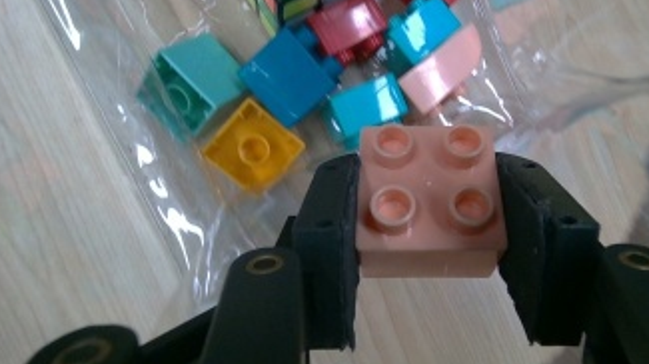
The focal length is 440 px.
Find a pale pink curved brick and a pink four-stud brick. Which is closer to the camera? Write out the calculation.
Pale pink curved brick: at (440, 71), depth: about 20.0 cm
Pink four-stud brick: at (428, 205), depth: about 9.3 cm
Depths: 9.3 < 20.0
Closer to the camera: pink four-stud brick
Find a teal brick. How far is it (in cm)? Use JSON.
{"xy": [188, 77], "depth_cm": 17.3}
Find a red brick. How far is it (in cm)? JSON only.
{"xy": [350, 25], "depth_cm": 19.0}
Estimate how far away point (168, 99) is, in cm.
18.8
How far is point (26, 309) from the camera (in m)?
0.184
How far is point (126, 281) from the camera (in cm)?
19.4
